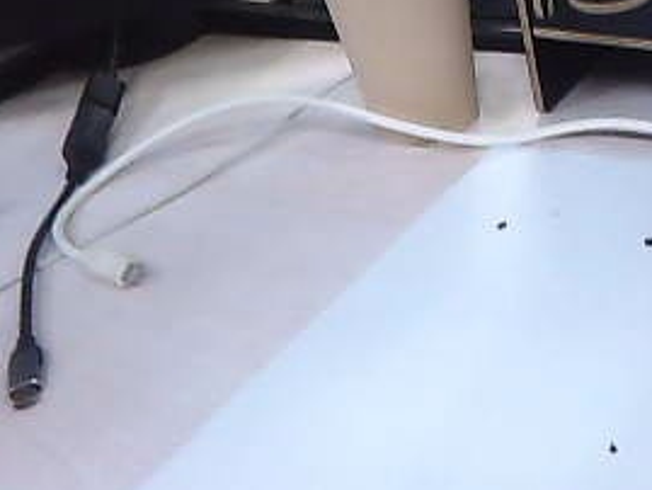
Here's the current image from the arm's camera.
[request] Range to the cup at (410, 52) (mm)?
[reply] That's 501 mm.
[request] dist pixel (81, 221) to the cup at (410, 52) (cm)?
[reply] About 17.6 cm apart.
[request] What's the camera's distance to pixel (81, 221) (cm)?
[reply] Approximately 55.0 cm.
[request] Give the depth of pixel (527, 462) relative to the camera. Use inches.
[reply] 13.4 in.
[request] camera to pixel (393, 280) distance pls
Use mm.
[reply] 441 mm or so.
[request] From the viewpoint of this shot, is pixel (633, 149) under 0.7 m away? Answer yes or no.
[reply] yes
